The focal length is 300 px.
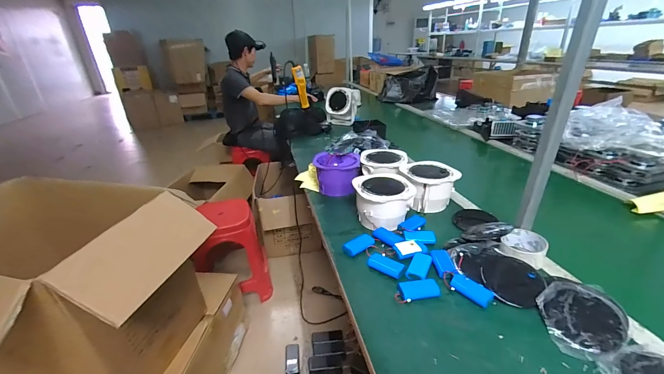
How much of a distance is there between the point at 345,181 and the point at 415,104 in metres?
1.71

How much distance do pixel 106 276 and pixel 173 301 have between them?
0.20 meters

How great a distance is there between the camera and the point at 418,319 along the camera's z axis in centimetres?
50.3

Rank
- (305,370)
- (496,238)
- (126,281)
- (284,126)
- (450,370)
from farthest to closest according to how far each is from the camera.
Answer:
(284,126) → (305,370) → (126,281) → (496,238) → (450,370)

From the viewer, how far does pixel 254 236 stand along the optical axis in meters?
1.52

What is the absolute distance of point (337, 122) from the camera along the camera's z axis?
1.84 meters

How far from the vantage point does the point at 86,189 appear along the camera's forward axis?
0.87m

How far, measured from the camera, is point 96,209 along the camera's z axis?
3.144ft

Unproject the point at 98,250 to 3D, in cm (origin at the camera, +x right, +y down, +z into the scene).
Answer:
(-59.7, 16.2, 77.4)

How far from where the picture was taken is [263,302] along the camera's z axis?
1.56 meters

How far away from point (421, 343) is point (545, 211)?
2.585 ft

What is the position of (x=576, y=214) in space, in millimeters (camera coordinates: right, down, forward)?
(740, 84, 913)

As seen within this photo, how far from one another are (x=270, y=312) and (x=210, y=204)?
2.137 ft

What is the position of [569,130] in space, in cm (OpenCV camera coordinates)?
(78.2, -18.6, 99.7)

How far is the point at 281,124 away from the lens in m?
1.54

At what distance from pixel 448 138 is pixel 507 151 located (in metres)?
0.34

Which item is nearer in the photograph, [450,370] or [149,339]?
[450,370]

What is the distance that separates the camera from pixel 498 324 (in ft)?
1.60

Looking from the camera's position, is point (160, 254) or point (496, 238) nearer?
point (496, 238)

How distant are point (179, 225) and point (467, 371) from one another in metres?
0.95

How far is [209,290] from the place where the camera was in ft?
4.01

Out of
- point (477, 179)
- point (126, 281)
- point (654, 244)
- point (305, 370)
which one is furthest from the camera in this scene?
point (477, 179)

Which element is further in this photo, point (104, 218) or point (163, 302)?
point (104, 218)
